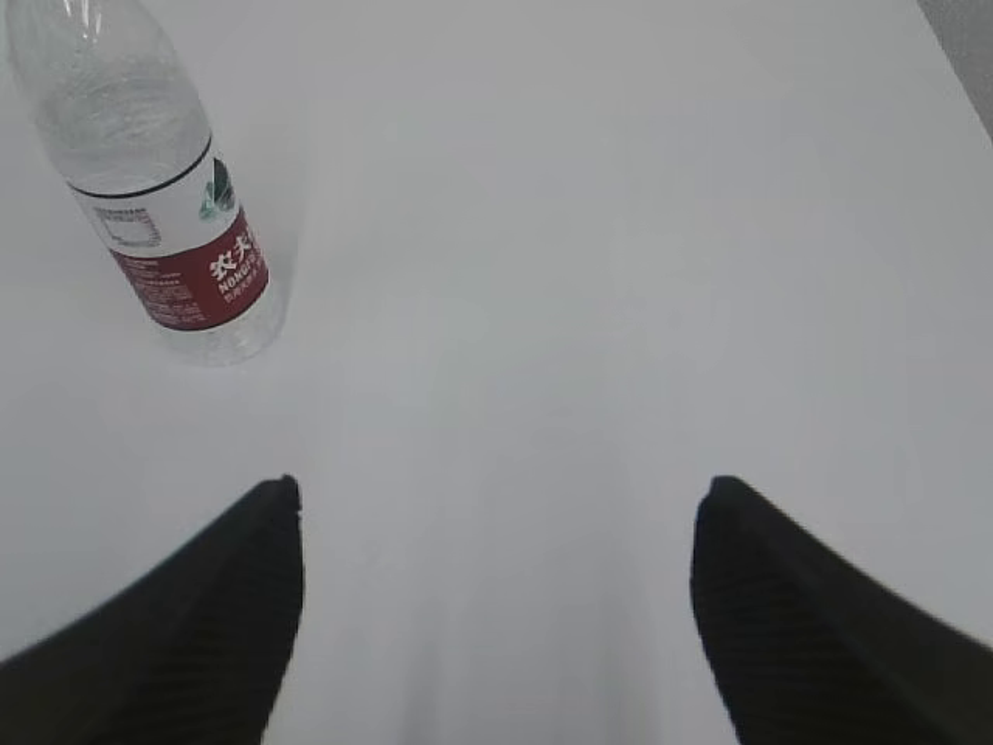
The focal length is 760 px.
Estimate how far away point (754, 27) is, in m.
0.569
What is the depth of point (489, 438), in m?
0.375
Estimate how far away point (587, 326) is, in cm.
41.4
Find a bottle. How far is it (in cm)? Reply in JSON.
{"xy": [112, 100], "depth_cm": 28.1}
